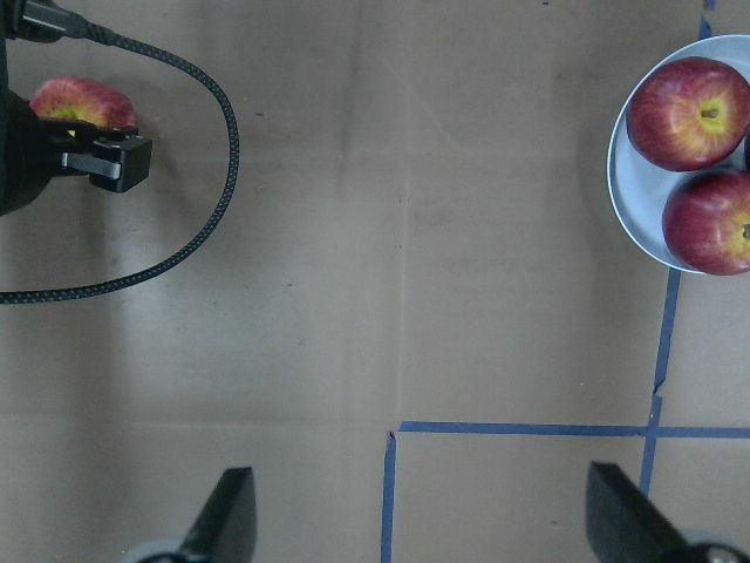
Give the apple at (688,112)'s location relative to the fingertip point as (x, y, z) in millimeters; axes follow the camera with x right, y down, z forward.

(197, -173, 207)

